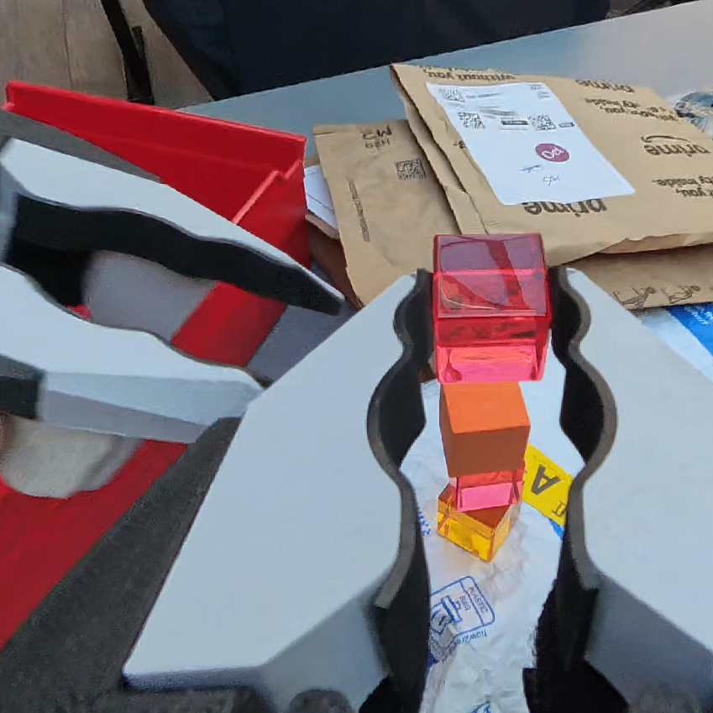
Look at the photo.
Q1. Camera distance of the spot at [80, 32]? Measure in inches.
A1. 112.1

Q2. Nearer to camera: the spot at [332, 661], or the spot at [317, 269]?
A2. spot at [332, 661]

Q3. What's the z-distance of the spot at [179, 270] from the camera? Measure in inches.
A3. 8.9

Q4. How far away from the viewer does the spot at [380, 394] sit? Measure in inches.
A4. 3.9

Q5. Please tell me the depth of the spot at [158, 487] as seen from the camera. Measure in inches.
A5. 3.6

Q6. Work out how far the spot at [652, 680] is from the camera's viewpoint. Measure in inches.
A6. 2.5

